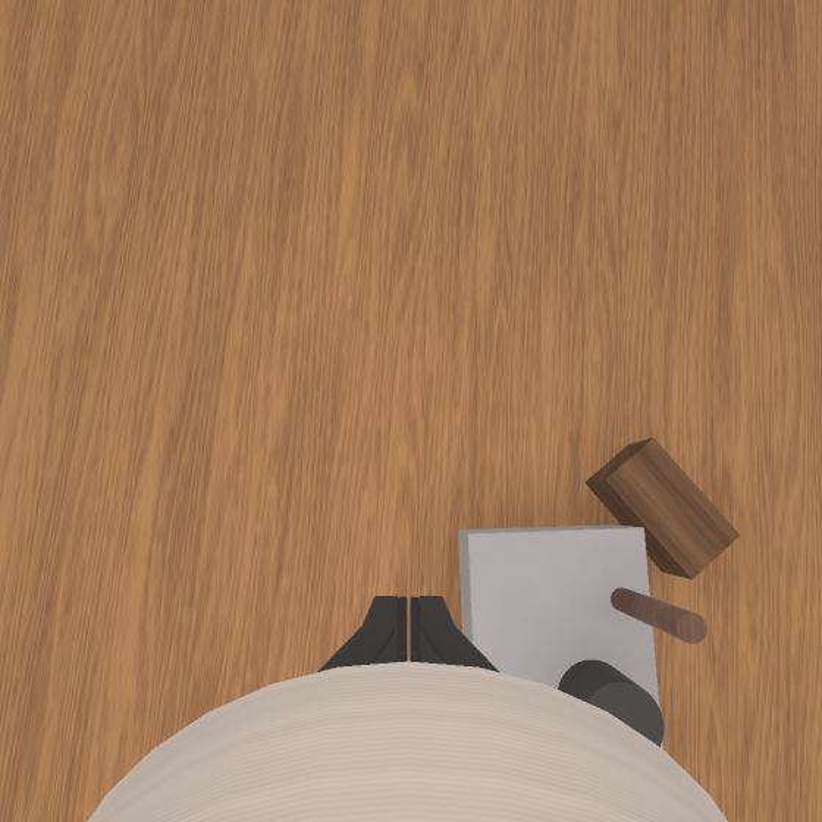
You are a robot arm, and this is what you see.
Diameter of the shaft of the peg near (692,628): 1.0 cm
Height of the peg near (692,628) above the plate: 6.5 cm
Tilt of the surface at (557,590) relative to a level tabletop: 0°
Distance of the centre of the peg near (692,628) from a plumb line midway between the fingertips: 9.3 cm
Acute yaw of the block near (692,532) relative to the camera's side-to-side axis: 50°
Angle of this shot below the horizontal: 81°
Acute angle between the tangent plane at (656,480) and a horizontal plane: 0°
